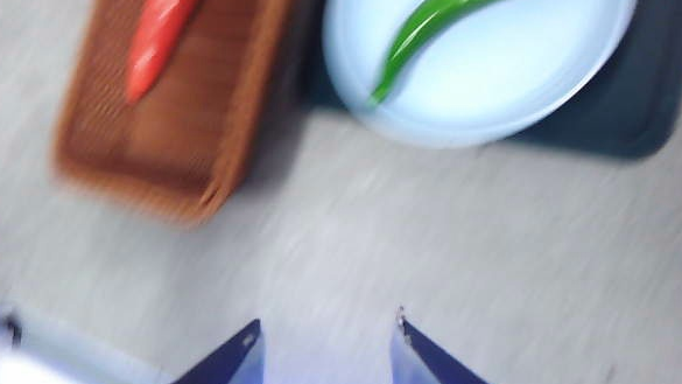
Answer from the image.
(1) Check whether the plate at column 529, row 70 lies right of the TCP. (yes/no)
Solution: yes
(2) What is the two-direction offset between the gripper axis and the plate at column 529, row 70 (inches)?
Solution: 5.3 in to the right, then 1.8 in up
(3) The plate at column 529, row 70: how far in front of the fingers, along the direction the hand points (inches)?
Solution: 10.4 in
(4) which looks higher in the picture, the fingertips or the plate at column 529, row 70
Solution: the plate at column 529, row 70
